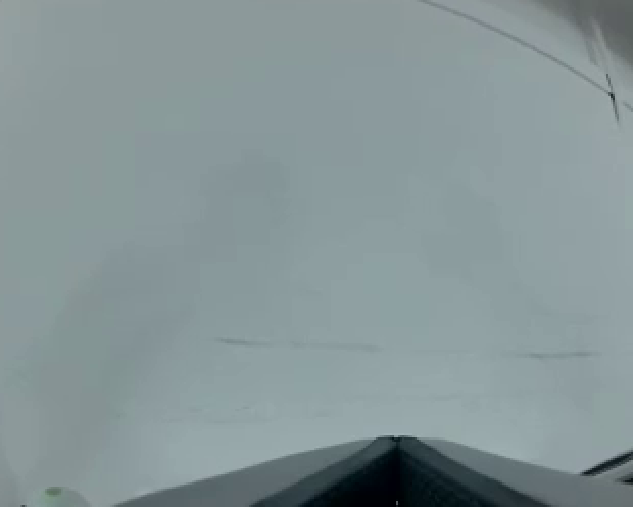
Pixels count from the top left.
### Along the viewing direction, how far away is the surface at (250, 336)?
60.1 centimetres

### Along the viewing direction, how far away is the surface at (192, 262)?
62.7 centimetres

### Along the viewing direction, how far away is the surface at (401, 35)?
79.4 centimetres

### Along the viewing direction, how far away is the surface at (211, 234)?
64.0 centimetres

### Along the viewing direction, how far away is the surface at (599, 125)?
81.4 centimetres

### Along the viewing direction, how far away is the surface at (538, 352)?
62.1 centimetres

